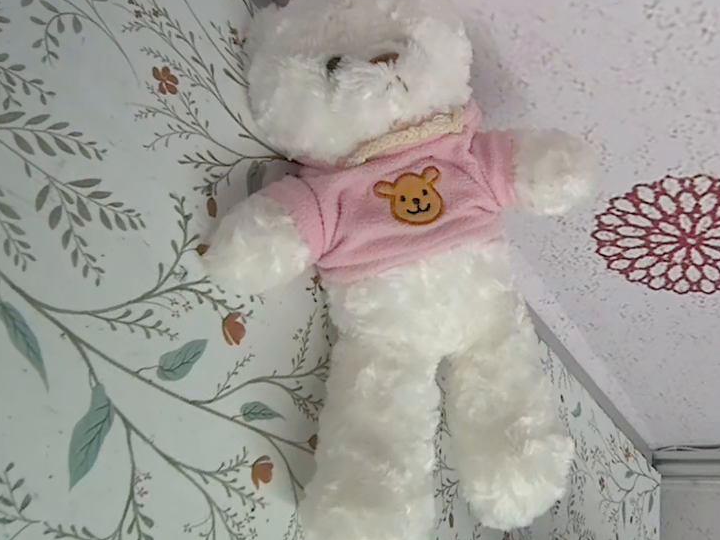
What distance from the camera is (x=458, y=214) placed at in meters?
0.377

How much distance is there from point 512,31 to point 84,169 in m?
0.262

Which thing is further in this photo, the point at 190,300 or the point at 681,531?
the point at 681,531

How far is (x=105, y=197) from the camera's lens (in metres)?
0.332

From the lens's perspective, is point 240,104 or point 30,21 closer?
point 30,21

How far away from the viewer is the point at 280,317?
398 mm

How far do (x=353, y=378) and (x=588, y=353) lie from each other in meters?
0.431

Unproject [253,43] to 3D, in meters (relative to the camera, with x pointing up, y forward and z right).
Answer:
(0.119, 0.384, -0.057)

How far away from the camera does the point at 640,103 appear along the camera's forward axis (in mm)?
440

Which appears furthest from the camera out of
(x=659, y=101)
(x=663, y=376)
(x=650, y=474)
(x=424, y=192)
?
(x=650, y=474)

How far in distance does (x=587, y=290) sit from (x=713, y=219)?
157 millimetres

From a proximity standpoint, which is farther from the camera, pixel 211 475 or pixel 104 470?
pixel 211 475

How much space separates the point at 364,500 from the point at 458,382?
9.9 centimetres

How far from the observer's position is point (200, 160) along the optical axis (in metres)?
0.371

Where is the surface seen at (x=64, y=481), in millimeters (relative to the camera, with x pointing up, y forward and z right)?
(-81, 306, -117)

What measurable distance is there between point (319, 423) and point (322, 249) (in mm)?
89

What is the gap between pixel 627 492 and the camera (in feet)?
2.399

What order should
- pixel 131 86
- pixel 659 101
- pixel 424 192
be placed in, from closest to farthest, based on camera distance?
pixel 131 86 → pixel 424 192 → pixel 659 101

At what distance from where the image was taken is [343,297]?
0.393 meters

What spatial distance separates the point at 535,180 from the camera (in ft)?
1.212

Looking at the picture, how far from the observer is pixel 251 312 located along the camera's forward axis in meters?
0.383

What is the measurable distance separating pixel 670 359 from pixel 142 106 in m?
0.591

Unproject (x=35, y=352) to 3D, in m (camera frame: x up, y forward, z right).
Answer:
(-0.031, 0.304, -0.128)
